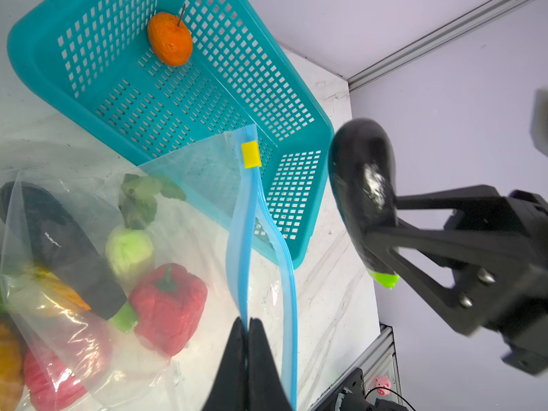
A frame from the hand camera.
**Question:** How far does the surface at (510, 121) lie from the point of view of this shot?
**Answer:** I'd estimate 559 millimeters.

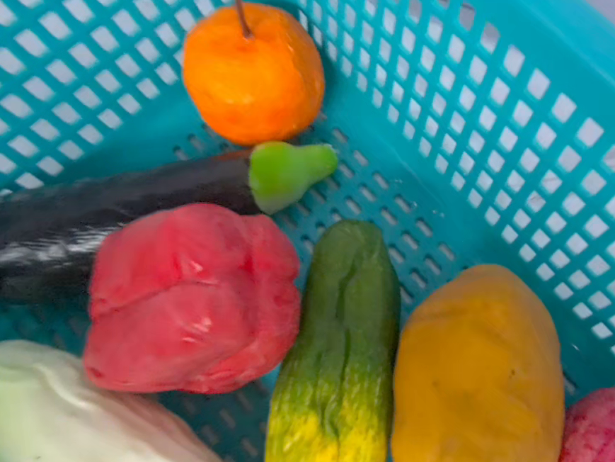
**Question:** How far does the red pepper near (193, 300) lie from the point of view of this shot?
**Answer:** I'd estimate 160 millimeters.

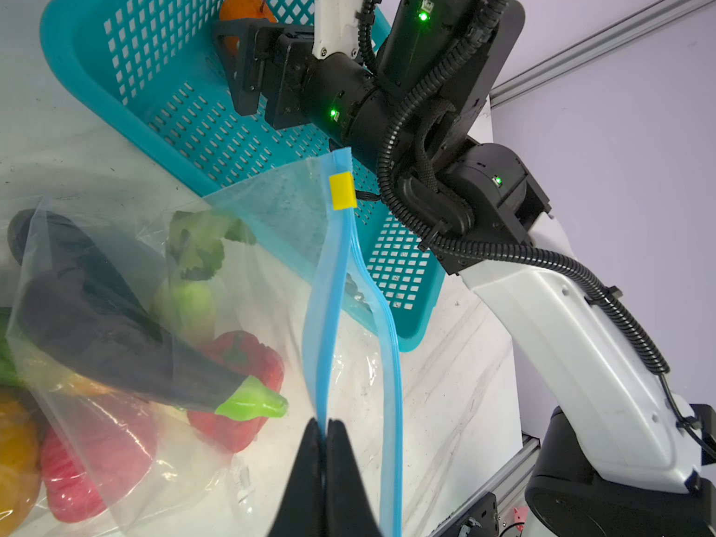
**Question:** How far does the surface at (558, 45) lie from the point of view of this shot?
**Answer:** I'd estimate 617 millimeters.

